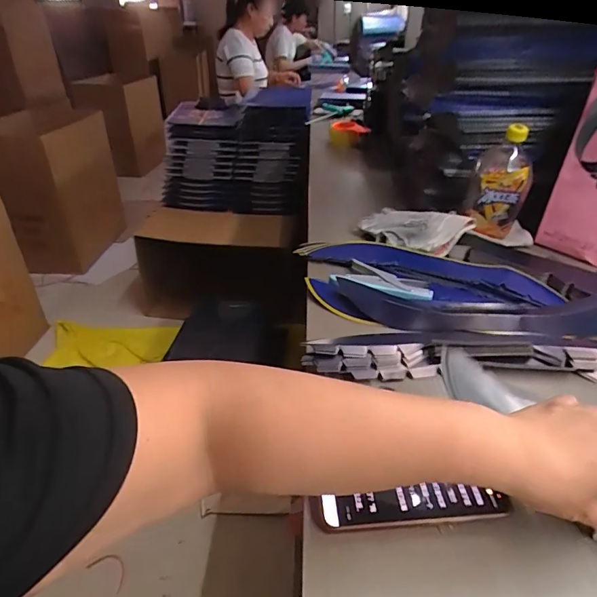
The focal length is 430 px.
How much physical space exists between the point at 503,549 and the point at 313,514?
15.3cm

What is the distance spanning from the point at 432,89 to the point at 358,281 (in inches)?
25.29

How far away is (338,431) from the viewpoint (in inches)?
11.13

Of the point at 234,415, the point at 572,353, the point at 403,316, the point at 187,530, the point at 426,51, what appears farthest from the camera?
the point at 187,530

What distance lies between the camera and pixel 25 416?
0.592 feet

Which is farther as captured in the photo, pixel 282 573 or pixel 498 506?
pixel 282 573

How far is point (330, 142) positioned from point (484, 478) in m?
1.43

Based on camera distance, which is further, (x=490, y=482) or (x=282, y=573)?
(x=282, y=573)

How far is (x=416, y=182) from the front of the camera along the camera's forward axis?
3.517ft

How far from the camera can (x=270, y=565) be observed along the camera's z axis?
3.399 feet

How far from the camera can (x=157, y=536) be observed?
3.622ft

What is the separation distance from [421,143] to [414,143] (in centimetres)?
1.7

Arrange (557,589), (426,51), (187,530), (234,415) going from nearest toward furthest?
(234,415) → (557,589) → (426,51) → (187,530)

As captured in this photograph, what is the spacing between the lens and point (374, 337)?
0.53 m

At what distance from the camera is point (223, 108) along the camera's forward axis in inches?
83.90

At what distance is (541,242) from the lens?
81.6 cm

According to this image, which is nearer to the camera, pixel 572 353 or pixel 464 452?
pixel 464 452

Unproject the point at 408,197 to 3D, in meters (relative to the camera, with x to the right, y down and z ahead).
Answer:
(0.285, -0.262, 1.116)

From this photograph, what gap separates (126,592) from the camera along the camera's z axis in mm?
991

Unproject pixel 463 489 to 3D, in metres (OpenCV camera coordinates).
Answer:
(0.143, 0.166, 0.373)

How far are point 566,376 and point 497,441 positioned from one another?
30.0 centimetres

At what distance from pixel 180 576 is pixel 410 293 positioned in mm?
905

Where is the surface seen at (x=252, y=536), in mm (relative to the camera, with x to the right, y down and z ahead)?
(-117, 609, 1101)
